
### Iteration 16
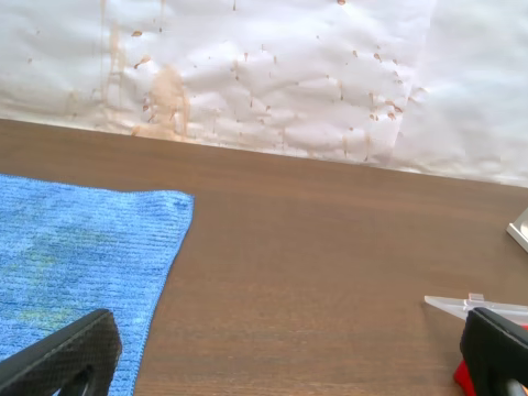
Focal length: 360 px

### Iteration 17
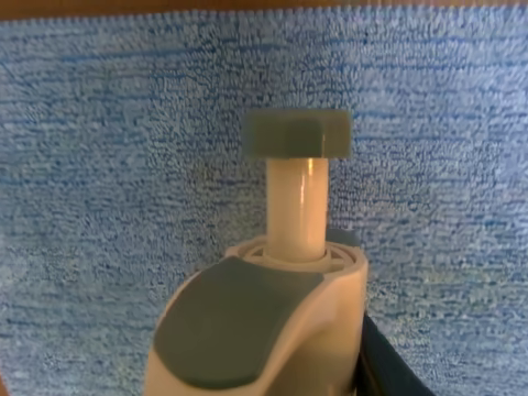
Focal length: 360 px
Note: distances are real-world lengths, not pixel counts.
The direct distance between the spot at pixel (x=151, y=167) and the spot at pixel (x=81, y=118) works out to 3.1 centimetres.
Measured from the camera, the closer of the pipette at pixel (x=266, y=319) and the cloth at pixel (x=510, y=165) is the pipette.
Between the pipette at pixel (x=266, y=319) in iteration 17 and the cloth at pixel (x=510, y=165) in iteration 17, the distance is 10.0 centimetres.
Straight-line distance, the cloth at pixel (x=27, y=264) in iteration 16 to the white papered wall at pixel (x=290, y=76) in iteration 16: 43.3 centimetres.
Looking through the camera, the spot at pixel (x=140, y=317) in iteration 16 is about 29.6 centimetres away.
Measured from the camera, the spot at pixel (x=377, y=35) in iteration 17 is 10.8 centimetres away.
